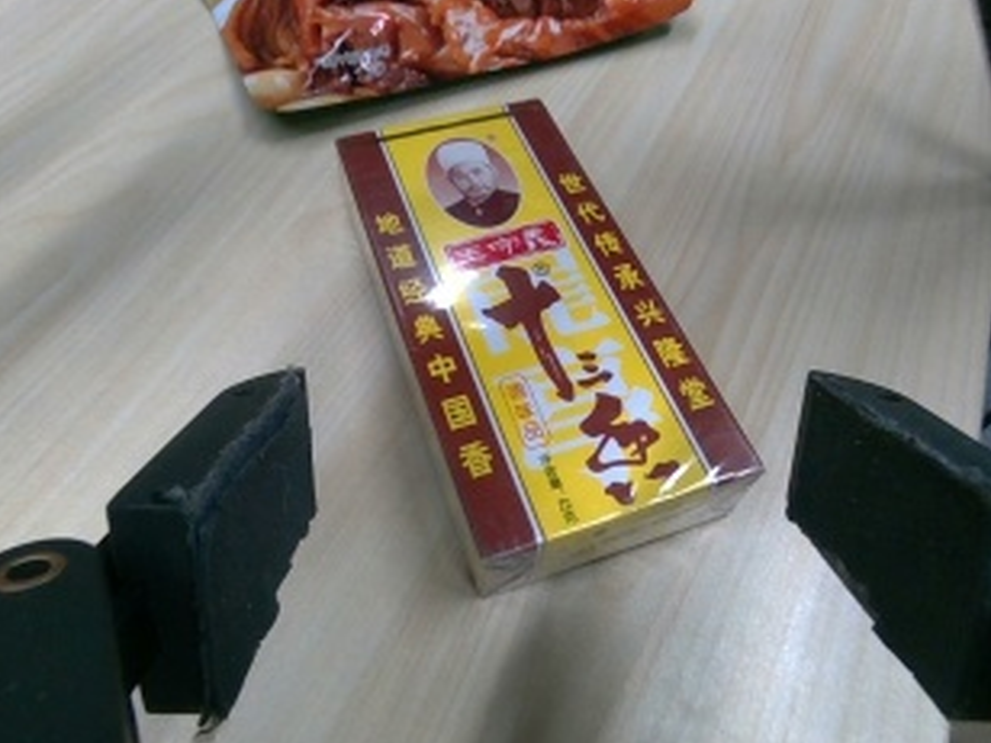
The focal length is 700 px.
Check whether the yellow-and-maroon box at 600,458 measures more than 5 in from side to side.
nope

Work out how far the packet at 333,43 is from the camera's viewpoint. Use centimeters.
22.9 cm

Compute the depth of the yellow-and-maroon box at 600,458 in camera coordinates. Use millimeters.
135 mm

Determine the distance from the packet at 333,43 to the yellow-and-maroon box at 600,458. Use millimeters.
173 mm

